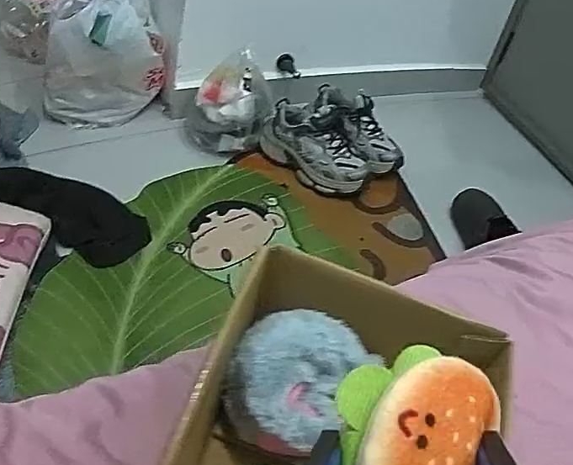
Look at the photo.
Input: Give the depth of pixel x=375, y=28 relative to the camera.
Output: Maybe 56 in.
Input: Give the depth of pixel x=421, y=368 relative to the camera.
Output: Maybe 5 in.
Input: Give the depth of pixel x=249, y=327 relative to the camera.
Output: Maybe 14 in.
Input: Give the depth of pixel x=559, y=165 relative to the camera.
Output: Maybe 59 in.
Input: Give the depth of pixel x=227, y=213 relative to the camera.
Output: Maybe 45 in.
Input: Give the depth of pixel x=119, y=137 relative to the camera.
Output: Maybe 50 in.
